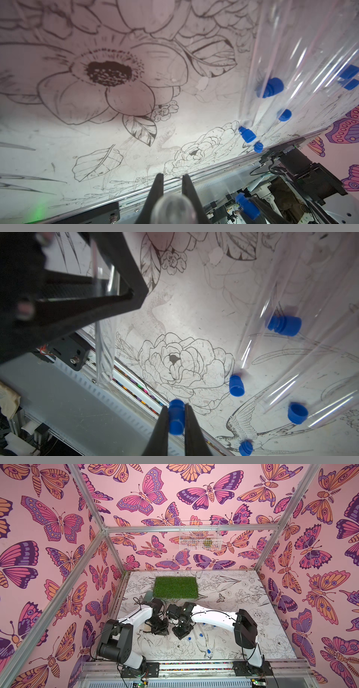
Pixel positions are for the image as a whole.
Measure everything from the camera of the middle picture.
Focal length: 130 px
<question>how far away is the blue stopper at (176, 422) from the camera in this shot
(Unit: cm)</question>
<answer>8.4 centimeters</answer>
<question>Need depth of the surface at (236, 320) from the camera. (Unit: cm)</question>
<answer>12.5 centimeters</answer>
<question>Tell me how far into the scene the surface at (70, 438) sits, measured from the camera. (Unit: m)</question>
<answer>0.447 meters</answer>
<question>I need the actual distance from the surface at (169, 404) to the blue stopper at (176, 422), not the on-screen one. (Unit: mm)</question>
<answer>15 millimeters</answer>
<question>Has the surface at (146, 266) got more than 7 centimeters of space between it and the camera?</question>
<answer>yes</answer>
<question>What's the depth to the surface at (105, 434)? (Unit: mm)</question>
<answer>341 millimeters</answer>
